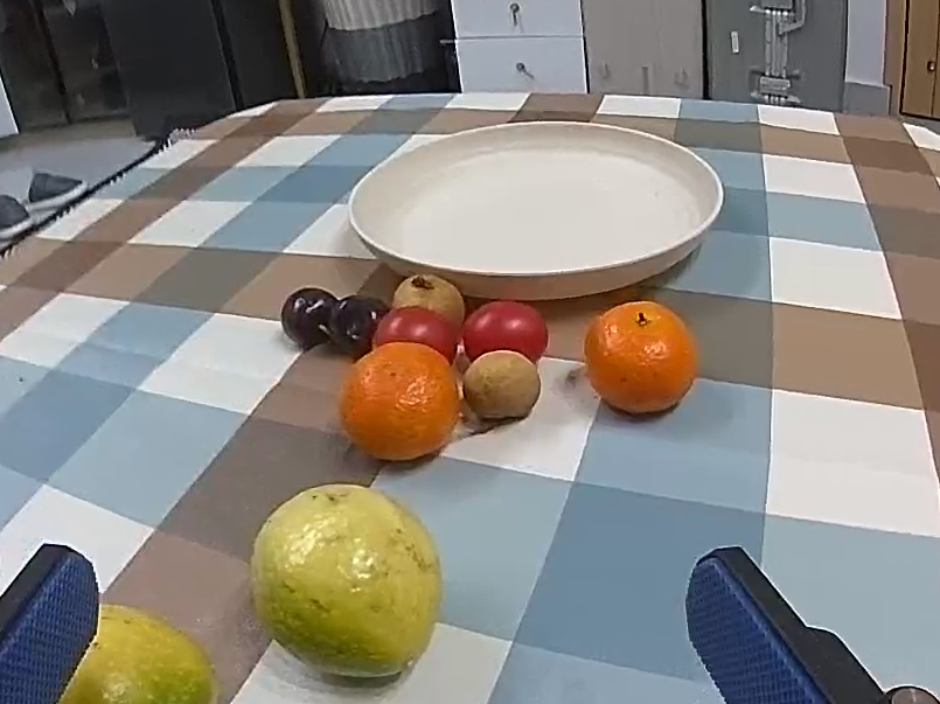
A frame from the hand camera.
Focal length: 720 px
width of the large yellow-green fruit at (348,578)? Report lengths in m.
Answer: 0.047 m
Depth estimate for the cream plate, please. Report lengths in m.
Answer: 0.403 m
